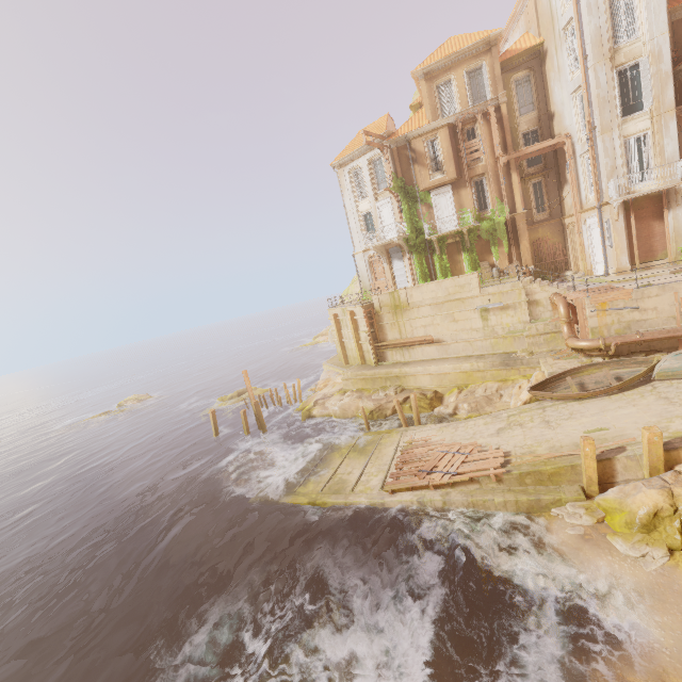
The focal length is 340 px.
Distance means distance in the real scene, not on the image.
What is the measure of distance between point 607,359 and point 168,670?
22.4 m

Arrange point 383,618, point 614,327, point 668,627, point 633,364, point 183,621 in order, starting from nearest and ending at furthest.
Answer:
point 668,627, point 383,618, point 183,621, point 633,364, point 614,327

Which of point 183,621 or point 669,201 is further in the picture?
point 669,201

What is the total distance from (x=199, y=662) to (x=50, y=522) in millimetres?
19413

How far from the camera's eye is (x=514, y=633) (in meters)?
9.34

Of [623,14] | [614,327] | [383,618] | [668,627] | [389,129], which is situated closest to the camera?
[668,627]

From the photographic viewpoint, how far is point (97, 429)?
1810 inches

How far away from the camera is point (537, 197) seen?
27094 mm

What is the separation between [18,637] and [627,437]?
989 inches

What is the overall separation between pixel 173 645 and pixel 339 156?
34.4 metres

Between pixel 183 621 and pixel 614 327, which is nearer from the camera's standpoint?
pixel 183 621

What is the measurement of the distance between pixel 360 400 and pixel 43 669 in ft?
64.2

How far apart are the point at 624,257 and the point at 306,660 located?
84.7 feet

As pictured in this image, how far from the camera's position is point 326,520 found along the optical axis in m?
15.8

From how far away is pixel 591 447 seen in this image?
11.8 meters

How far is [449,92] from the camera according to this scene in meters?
26.1

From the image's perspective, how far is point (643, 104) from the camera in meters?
19.5

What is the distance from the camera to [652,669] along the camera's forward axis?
7.50m

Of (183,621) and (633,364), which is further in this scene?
(633,364)

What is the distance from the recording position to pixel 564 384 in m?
17.5

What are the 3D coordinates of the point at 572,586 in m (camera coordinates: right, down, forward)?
(6.82, 7.23, 10.03)

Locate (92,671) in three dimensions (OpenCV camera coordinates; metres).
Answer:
(-8.44, 11.23, 11.57)

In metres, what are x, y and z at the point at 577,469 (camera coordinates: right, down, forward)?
(8.59, 4.67, 12.41)
